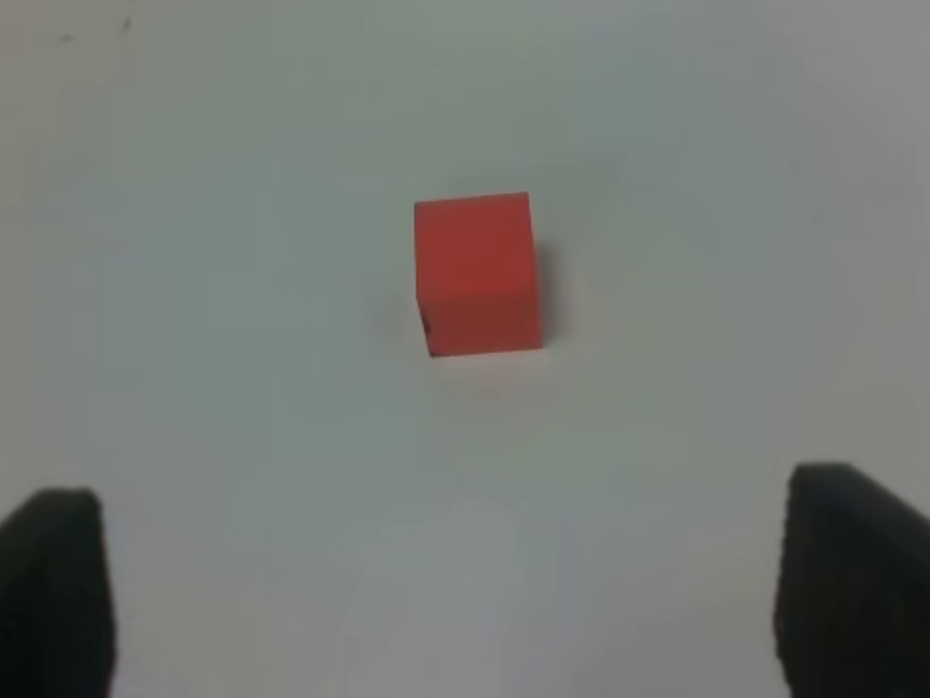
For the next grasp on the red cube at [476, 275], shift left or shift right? Right.
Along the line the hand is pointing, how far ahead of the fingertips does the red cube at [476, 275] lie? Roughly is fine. Approx. 0.23 m.
